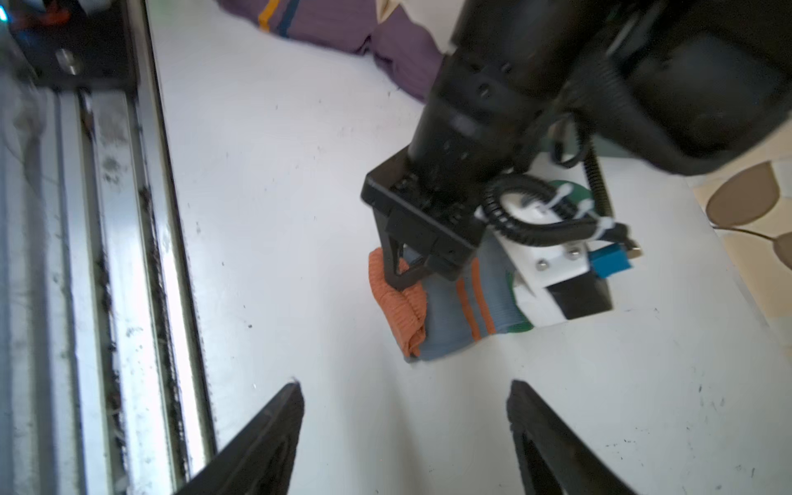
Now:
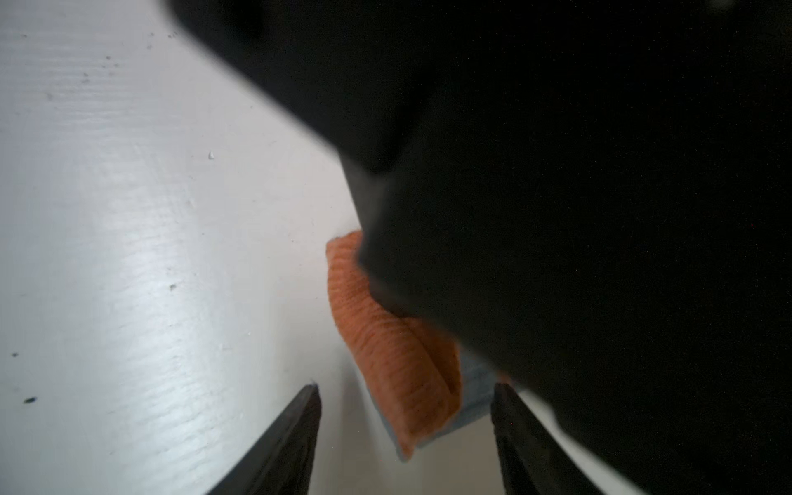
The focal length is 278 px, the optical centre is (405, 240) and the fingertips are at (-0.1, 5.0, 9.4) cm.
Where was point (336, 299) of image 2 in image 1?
[372, 281]
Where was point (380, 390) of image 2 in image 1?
[393, 326]
